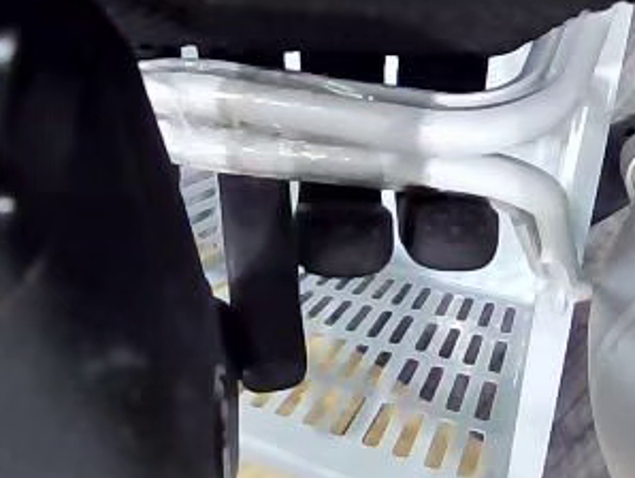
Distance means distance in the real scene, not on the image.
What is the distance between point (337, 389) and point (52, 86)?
301 mm

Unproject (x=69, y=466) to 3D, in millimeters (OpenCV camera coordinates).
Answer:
(-24, 22, 70)

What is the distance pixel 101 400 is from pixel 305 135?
51 millimetres

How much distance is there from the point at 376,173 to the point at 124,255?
0.052 metres

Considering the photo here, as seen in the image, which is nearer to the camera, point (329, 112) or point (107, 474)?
point (107, 474)

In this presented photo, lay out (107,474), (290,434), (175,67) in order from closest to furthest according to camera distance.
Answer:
(107,474)
(175,67)
(290,434)

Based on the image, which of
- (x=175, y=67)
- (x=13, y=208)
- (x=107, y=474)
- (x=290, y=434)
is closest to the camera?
(x=13, y=208)

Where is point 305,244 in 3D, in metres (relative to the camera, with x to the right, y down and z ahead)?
(-0.002, 0.001, 0.124)

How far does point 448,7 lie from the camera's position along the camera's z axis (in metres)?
0.065

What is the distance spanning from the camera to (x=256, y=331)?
119mm

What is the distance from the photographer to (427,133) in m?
0.100

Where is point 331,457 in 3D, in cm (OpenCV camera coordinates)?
(0.7, 9.6, 30.4)

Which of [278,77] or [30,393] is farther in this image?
[278,77]

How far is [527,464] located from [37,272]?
0.265 metres

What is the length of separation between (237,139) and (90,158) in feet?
0.155

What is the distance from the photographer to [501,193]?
4.16 inches

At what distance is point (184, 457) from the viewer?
8.0cm

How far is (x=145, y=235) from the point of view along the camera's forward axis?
2.55 inches

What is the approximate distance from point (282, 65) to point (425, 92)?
2.3cm

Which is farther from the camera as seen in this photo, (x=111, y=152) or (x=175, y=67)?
(x=175, y=67)

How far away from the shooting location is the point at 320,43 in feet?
0.260

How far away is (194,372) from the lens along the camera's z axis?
79 millimetres

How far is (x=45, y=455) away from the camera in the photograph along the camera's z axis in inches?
2.66
